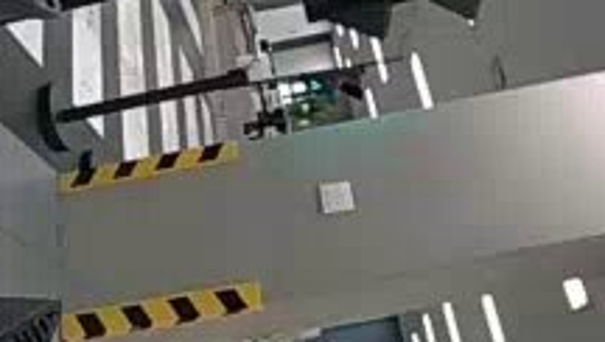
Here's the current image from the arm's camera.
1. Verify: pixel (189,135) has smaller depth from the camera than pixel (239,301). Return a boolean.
False
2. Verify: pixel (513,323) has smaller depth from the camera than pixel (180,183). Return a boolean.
False
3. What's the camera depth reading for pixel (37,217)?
2.34 meters.
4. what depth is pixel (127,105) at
2.66 meters.
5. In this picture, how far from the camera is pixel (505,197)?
2.40 meters.
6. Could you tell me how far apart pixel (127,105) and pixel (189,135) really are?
2.86 meters.
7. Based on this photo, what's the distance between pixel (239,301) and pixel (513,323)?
4.14 meters.
